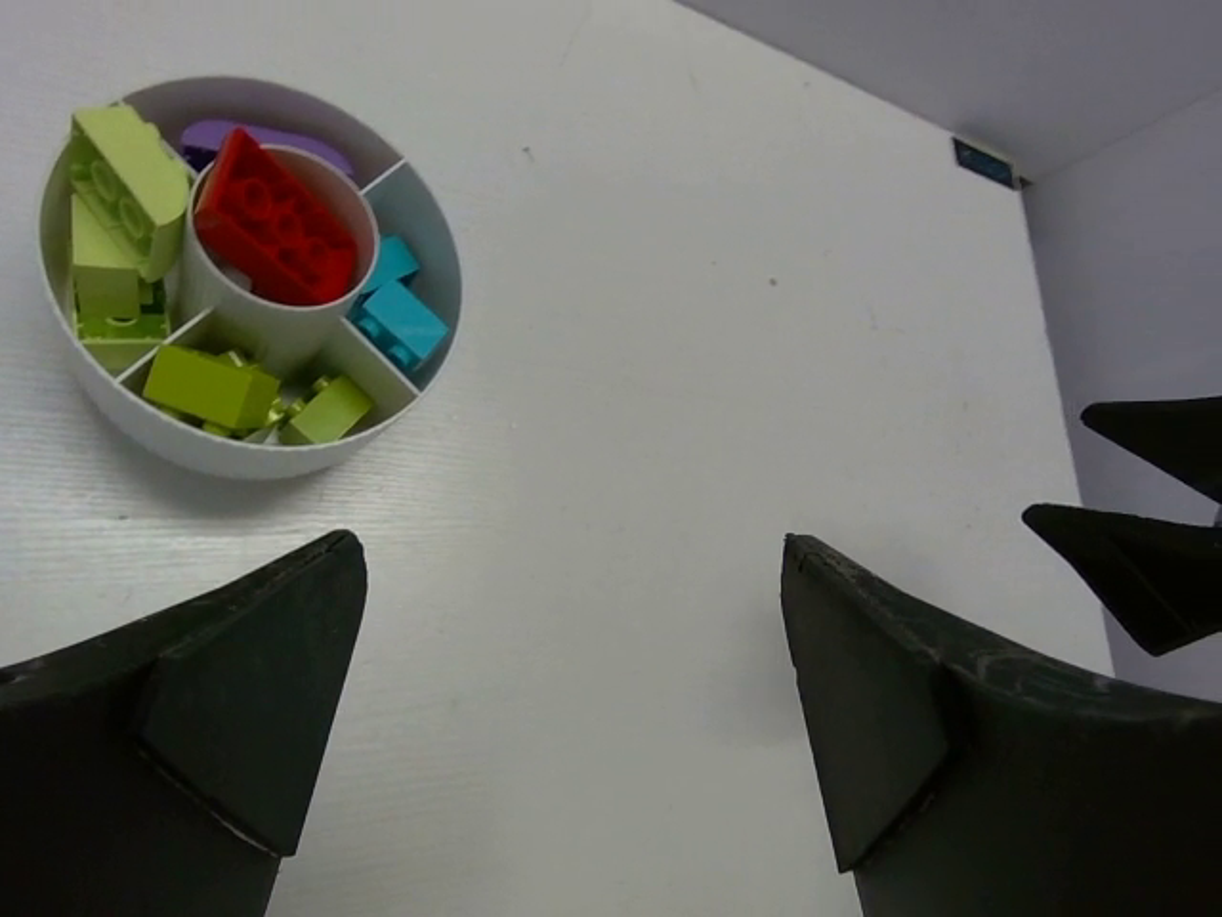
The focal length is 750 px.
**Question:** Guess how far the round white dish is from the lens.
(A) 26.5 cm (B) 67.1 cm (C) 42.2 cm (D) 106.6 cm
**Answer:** A

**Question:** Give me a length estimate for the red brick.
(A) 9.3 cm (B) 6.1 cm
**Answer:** B

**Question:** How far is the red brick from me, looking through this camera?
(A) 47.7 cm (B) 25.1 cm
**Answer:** B

